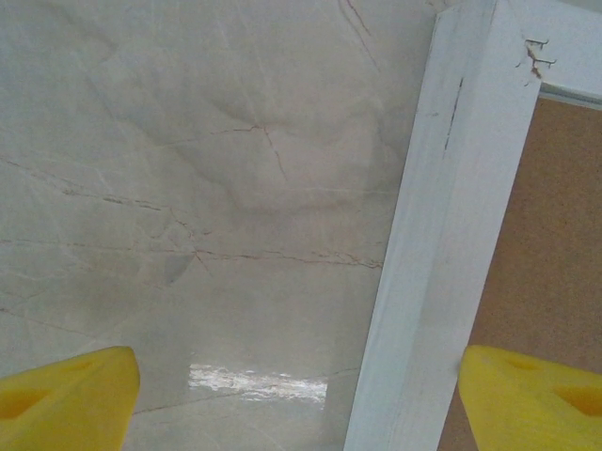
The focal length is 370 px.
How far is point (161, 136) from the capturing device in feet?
0.32

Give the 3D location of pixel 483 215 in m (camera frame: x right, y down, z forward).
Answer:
(0.048, -0.003, 0.093)

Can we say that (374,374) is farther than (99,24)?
Yes

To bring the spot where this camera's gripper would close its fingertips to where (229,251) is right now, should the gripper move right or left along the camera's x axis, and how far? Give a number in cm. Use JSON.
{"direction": "left", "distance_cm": 2.0}

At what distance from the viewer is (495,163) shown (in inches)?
3.55

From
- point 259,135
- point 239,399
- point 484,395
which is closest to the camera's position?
point 484,395

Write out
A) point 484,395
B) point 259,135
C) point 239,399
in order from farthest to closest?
point 239,399
point 259,135
point 484,395

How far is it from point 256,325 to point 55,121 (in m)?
0.08

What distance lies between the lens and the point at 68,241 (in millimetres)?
98

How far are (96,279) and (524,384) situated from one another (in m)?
0.11

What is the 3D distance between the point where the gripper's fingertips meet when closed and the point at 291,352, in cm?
3.1

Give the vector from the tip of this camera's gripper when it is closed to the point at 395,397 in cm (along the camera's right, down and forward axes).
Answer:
(2.8, 1.4, 1.2)

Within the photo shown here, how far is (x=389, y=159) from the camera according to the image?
113 millimetres

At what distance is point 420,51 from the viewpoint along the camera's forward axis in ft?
0.35

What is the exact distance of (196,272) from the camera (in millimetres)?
109

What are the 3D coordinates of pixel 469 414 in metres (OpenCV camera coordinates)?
(0.042, 0.046, 0.089)

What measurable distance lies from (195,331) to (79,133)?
64 mm

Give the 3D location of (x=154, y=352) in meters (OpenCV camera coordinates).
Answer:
(-0.043, 0.039, 0.112)

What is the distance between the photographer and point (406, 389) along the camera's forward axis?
0.10m

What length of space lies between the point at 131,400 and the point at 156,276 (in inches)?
1.29

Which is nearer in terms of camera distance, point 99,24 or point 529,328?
point 99,24

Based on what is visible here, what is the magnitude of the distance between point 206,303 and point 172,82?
6.3cm

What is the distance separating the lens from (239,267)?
0.11 m

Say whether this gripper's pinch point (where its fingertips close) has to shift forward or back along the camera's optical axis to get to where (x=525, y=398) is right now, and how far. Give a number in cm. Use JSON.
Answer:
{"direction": "back", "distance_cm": 2.5}

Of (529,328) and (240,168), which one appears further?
(529,328)

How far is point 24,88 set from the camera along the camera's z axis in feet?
0.29

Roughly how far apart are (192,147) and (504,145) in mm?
79
